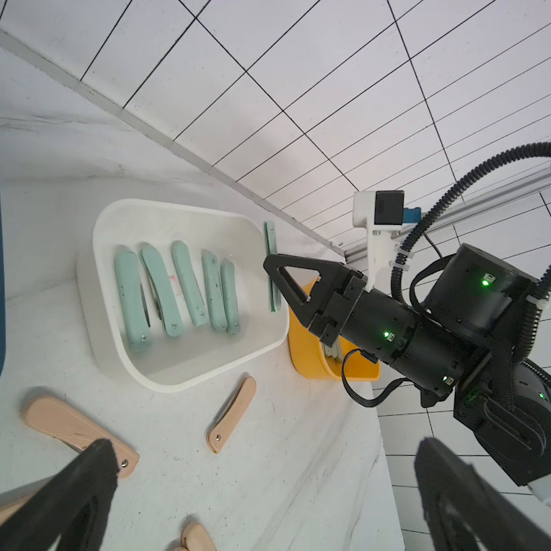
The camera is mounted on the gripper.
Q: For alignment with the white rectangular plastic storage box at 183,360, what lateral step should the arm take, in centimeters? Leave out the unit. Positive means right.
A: -8.2
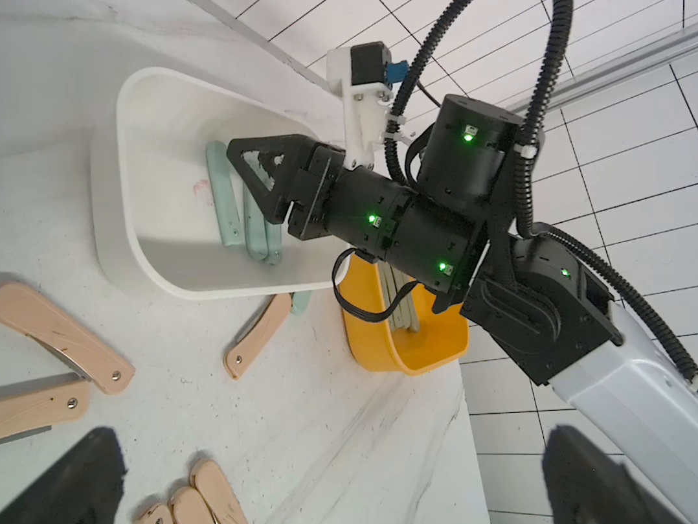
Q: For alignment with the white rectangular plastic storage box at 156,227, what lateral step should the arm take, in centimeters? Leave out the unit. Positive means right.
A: -13.4
